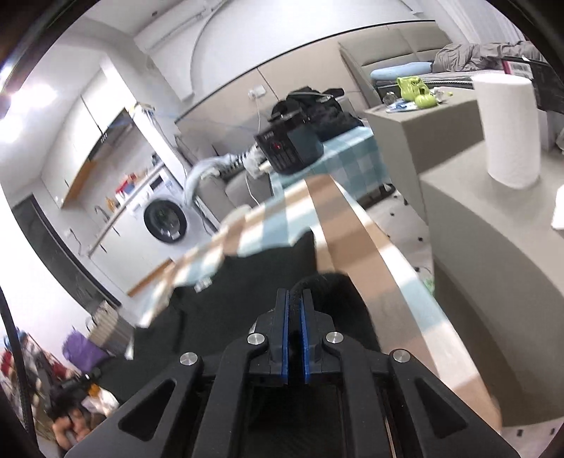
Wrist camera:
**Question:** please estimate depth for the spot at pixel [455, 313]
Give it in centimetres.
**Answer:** Maybe 31.6 cm.

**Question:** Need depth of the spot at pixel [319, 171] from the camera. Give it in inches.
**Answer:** Roughly 40.0 in.

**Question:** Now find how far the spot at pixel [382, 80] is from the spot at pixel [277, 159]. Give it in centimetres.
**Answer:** 220.6 cm

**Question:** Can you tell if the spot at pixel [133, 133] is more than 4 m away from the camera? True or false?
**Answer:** False

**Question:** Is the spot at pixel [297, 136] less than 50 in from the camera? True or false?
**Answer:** True

